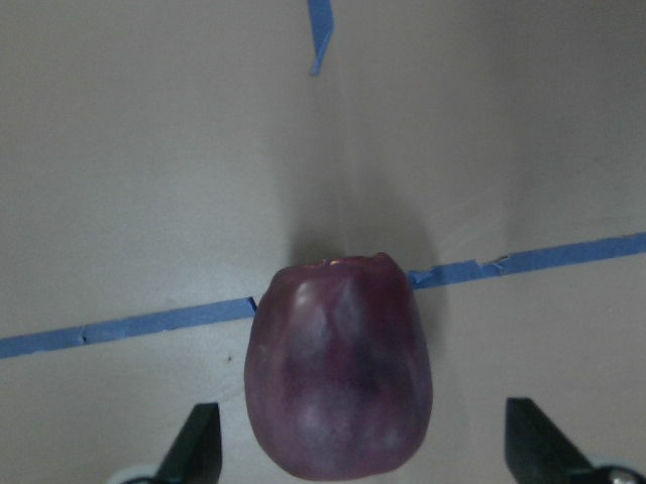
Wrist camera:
| fingertip-to-blue tape grid @ (321, 17) lateral offset | 14 mm left |
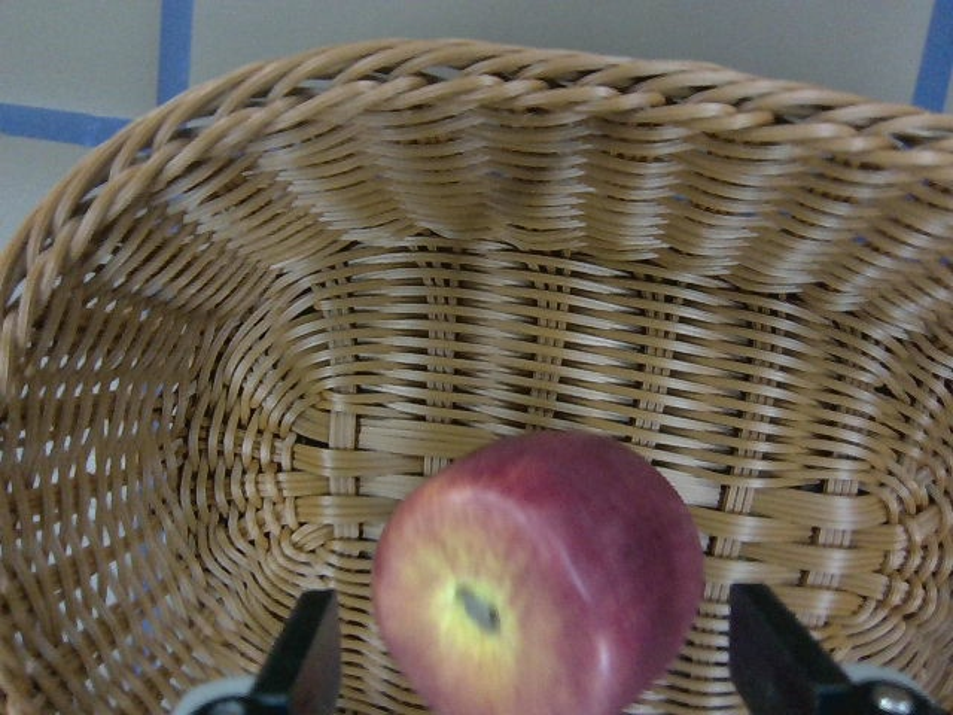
| fingertip-to-blue tape grid @ (34, 122) lateral offset | 155 mm left |
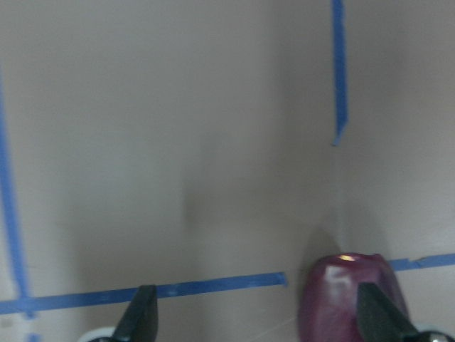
| fingertip-to-blue tape grid @ (338, 18) lateral offset | 69 mm right |
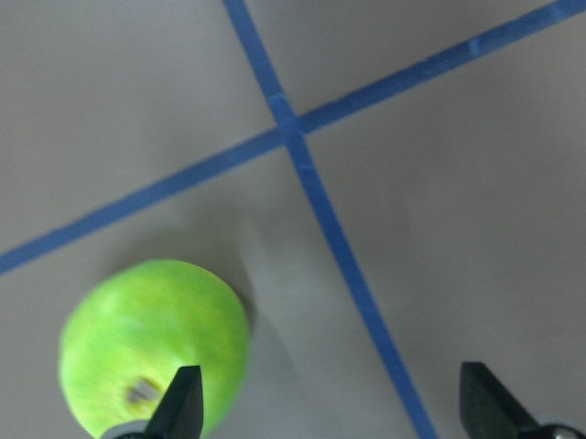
| fingertip-to-blue tape grid @ (291, 128) lateral offset | 15 mm left |
